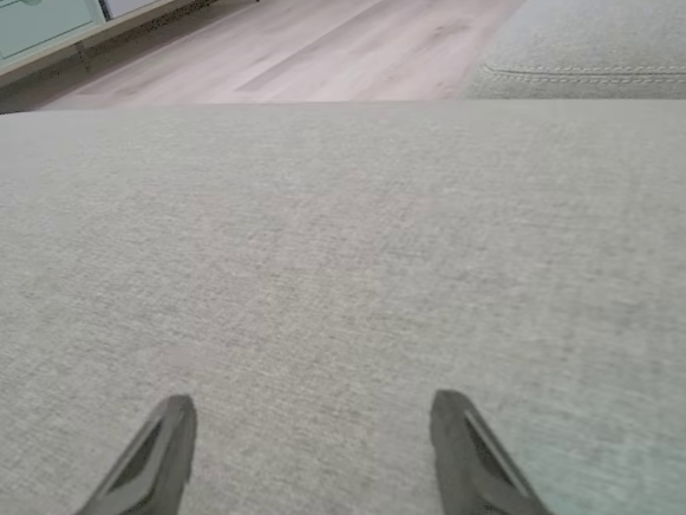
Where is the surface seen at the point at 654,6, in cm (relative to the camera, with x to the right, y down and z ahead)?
(21.3, -17.0, 44.5)

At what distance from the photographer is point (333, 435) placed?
110 mm

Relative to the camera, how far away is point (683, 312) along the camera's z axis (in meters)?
0.124

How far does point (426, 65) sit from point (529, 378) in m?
1.626

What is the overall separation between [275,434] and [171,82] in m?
2.048

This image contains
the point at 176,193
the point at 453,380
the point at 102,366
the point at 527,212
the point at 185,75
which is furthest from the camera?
the point at 185,75

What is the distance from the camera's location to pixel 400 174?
0.209 m

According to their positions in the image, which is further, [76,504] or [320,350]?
[320,350]

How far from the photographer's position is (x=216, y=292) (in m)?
0.161

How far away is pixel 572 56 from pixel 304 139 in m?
0.265

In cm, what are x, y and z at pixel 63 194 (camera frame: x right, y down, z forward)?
(-12.2, -2.7, 25.4)

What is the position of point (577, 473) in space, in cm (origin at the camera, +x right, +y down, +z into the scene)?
(3.9, 3.6, 9.5)

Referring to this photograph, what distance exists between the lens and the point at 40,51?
6.564ft

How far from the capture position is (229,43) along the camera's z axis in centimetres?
230.6

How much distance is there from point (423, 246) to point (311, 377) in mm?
56

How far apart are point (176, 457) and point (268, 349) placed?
0.165 feet

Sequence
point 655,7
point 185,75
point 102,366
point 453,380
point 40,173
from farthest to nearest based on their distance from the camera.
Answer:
point 185,75 → point 655,7 → point 40,173 → point 102,366 → point 453,380

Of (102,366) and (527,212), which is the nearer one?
(102,366)

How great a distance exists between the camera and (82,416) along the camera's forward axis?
127 mm

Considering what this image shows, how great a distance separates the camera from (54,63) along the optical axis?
2335 millimetres

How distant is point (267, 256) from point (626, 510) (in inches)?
4.50

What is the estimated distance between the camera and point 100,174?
10.52 inches

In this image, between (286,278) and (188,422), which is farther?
(286,278)
